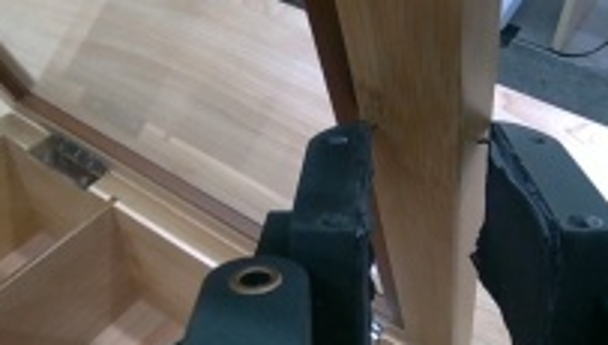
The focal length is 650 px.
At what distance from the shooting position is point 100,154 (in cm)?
29.1

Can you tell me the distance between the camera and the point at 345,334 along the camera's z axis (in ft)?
0.259

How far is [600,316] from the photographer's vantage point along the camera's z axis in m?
0.074

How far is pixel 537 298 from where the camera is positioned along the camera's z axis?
77 mm

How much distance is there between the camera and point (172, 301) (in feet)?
0.964

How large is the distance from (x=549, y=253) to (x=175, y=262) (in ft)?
0.691

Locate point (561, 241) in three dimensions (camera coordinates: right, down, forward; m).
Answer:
(0.029, 0.008, 0.071)

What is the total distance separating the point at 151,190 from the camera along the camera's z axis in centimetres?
27.4

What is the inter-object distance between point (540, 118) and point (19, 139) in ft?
1.025

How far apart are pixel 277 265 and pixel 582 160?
0.371m

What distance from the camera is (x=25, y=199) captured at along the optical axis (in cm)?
32.6

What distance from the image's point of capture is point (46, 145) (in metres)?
0.297

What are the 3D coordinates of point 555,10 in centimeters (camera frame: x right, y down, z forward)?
(72.7, -46.6, 178.8)

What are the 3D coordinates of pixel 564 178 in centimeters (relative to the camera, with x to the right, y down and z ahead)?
(3.5, 0.1, 8.3)

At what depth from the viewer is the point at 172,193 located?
27.0 cm
